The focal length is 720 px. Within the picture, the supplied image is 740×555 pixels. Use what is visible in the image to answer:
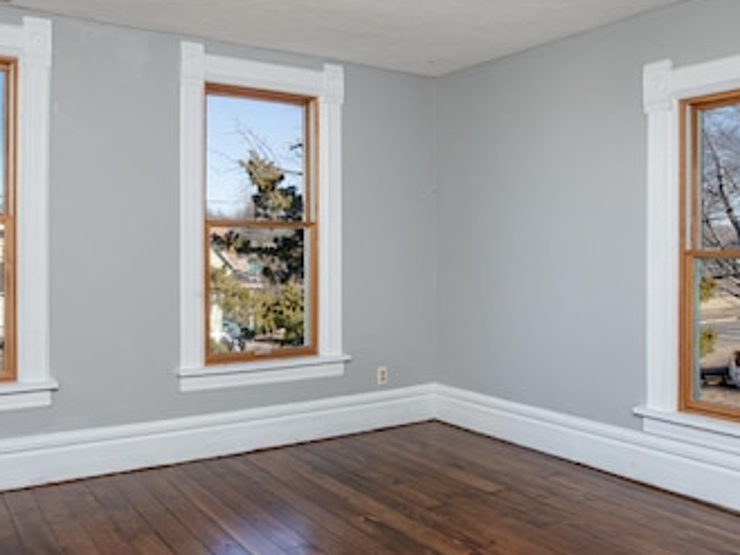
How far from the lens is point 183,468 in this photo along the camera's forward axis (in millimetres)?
4271

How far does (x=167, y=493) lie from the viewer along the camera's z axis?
3.85 metres

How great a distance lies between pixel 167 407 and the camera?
4.35m

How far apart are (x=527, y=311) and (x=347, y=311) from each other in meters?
1.22

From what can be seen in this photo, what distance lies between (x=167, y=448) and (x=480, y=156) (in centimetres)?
292

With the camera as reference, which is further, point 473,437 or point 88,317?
point 473,437

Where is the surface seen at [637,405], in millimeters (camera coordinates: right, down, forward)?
(1497, 717, 4338)

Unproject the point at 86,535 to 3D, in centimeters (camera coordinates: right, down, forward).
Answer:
(-131, 118, 325)

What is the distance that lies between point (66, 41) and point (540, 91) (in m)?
2.98

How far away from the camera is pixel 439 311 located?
5.62 metres

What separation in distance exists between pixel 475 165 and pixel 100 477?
10.7 ft

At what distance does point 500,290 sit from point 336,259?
45.6 inches

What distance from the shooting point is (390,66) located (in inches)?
205

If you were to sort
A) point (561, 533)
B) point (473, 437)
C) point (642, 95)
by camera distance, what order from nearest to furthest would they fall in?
point (561, 533) < point (642, 95) < point (473, 437)

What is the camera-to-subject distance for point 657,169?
4179 millimetres

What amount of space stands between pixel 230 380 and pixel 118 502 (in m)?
1.11

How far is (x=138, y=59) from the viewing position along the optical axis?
13.6 feet

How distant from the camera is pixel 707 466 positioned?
4.01m

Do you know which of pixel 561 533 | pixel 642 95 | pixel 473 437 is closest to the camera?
pixel 561 533

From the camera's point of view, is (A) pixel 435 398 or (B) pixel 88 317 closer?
(B) pixel 88 317

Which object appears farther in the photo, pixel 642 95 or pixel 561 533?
pixel 642 95

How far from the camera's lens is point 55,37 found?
3.83 meters

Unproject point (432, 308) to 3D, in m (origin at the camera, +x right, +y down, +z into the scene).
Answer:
(0.46, 0.23, 5.64)
